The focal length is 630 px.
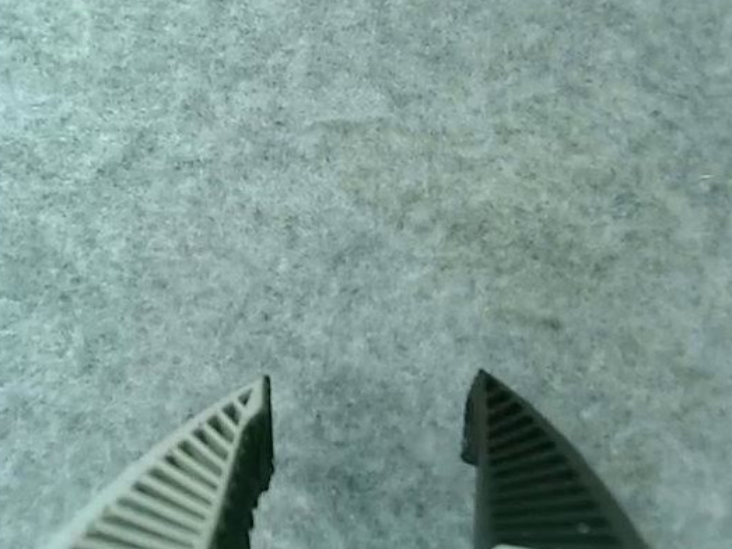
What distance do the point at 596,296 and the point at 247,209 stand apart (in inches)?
4.15

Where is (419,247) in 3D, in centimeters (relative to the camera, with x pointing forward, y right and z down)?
(18.6, 1.6, -0.8)

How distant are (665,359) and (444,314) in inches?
2.54

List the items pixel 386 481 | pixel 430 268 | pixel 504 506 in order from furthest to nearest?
pixel 430 268
pixel 386 481
pixel 504 506

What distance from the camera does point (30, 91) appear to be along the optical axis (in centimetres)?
18.6

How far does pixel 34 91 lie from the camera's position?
18.7cm

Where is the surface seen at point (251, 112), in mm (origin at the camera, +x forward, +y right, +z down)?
(193, -35, -50)

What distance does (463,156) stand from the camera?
7.79 inches

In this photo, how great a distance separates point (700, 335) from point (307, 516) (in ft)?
0.41

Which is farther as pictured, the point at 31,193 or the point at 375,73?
the point at 375,73

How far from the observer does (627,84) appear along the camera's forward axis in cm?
21.5

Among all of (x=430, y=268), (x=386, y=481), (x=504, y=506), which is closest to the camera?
(x=504, y=506)

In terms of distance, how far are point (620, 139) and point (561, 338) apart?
0.07 metres

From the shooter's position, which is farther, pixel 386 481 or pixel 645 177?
pixel 645 177

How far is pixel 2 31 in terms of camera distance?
192mm

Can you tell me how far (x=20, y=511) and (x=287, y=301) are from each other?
0.276 feet

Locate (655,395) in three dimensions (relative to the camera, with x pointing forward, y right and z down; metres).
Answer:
(0.181, 0.081, 0.034)

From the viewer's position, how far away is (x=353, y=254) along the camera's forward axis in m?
0.18

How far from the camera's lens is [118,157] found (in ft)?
0.60

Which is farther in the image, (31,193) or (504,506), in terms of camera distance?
(31,193)

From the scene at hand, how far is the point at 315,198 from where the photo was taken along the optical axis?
0.613ft

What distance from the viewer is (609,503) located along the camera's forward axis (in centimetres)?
9.1

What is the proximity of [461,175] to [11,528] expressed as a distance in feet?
0.51
